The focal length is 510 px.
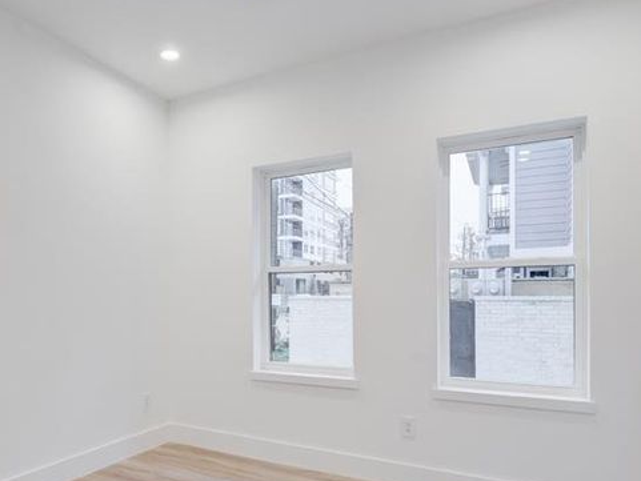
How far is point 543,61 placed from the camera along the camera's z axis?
10.9 ft

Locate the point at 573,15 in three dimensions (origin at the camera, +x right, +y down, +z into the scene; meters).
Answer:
(1.31, -1.19, 3.29)

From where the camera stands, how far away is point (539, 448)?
3.06m

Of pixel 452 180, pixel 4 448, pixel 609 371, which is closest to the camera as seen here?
pixel 4 448

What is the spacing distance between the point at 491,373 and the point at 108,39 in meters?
3.19

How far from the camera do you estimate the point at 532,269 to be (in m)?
3.32

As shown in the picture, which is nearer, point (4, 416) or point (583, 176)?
point (4, 416)

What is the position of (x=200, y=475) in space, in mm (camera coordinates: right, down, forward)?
(-805, 1584, 3200)

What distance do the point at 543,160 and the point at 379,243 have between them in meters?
1.02

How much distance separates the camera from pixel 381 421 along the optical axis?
3.36 m

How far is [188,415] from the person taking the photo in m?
3.86

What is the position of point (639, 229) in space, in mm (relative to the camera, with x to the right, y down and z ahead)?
(1583, -23, 3054)

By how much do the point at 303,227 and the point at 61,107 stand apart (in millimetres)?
1876

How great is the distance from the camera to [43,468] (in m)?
2.74

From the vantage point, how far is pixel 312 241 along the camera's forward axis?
3.89m

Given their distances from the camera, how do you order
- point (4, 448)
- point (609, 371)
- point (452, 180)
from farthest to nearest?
1. point (452, 180)
2. point (609, 371)
3. point (4, 448)

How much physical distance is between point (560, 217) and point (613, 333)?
2.33 ft

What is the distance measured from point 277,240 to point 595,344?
2095 millimetres

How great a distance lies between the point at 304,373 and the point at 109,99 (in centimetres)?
244

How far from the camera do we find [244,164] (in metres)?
3.94

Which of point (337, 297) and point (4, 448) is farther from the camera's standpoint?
point (337, 297)

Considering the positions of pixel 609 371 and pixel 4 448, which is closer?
pixel 4 448

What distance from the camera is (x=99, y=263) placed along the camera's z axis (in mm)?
3383
